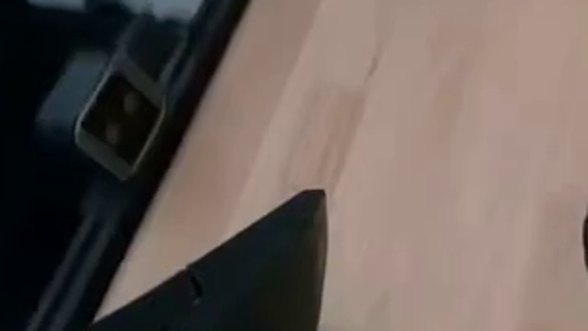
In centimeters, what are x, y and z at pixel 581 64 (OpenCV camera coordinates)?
(13.9, -4.8, 28.3)

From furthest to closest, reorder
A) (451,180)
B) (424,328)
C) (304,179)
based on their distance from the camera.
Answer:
(304,179)
(451,180)
(424,328)

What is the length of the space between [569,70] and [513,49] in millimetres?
31

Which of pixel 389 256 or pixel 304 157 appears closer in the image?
pixel 389 256

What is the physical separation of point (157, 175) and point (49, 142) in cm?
5.5

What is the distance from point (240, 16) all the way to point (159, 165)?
0.104m

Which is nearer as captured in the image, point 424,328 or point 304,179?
point 424,328

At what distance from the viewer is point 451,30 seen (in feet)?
1.046

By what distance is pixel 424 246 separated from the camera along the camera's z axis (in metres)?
0.269

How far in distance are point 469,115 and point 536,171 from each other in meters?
0.044

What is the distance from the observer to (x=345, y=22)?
0.347 metres

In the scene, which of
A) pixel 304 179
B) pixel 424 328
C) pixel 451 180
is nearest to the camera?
pixel 424 328

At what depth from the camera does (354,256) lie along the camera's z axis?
10.98 inches

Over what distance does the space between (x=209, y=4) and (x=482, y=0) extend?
0.164 metres

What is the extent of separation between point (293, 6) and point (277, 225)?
0.293 meters

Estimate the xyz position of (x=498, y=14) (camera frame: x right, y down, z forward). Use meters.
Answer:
(0.107, -0.079, 0.313)

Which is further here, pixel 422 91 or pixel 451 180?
pixel 422 91

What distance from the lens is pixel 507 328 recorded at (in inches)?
9.51

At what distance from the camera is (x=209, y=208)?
31.8 cm

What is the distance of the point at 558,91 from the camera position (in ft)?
0.921

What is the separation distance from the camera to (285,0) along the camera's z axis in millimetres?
370

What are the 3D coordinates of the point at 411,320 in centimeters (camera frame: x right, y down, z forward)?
(4.8, 6.3, 25.7)

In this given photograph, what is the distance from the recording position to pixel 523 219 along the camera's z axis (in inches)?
10.20
